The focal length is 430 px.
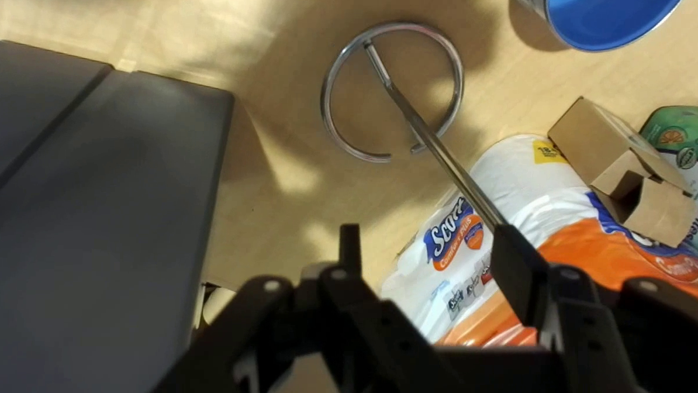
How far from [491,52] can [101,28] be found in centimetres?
33.1

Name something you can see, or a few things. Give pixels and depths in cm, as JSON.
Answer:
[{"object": "small cardboard box", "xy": [607, 146], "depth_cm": 37.5}, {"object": "paper roll pack", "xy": [467, 265], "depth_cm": 41.4}, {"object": "blue-lined mug", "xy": [614, 16], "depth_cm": 31.7}]

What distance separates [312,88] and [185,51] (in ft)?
0.368

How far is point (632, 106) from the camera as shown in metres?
0.435

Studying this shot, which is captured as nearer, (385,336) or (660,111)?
(385,336)

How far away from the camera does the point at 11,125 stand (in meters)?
0.261

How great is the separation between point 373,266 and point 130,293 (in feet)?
1.265

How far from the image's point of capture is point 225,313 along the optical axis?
0.105 m

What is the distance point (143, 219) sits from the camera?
23.2cm

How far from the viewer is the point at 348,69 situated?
0.388 metres

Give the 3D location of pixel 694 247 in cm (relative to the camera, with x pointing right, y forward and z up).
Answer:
(30.6, 38.2, -4.5)

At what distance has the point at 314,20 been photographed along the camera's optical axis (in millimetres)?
360

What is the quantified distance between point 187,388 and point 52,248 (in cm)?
16.1

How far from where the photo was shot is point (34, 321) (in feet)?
0.560

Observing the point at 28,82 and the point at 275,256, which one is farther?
the point at 275,256

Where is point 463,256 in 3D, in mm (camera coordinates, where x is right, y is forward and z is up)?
(113, 422, -59)

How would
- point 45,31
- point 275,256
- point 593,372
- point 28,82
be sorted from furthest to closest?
point 275,256 > point 45,31 > point 28,82 > point 593,372

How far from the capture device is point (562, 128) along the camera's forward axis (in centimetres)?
42.9
